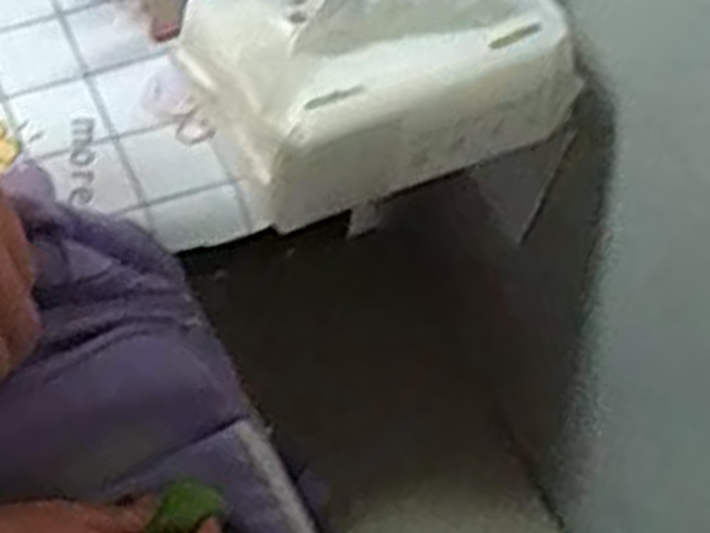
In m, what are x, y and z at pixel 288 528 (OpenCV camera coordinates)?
(-0.035, 0.139, 0.652)

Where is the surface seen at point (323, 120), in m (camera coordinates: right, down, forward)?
(-0.016, -0.068, 0.587)

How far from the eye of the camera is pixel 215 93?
0.613 meters

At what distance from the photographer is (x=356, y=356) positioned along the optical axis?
3.586 feet

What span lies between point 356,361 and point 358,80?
52.6 centimetres

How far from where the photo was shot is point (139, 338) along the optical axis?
2.014 feet

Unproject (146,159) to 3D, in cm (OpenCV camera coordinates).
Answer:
(-11.0, -5.7, 64.8)

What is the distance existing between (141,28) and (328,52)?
0.478 feet

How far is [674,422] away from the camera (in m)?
0.689

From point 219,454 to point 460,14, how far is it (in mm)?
252

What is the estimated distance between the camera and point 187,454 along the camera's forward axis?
64.5cm

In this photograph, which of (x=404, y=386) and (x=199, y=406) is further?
(x=404, y=386)

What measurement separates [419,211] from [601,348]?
1.039 feet

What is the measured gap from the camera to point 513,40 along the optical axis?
61.5 cm

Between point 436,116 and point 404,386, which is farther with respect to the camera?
point 404,386

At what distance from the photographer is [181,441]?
645mm

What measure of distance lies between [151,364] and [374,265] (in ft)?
1.510

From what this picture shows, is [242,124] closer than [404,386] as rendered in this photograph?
Yes

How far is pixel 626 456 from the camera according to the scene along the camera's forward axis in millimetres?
742

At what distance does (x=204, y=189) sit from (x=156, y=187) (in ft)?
0.082

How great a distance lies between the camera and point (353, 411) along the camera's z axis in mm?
1104
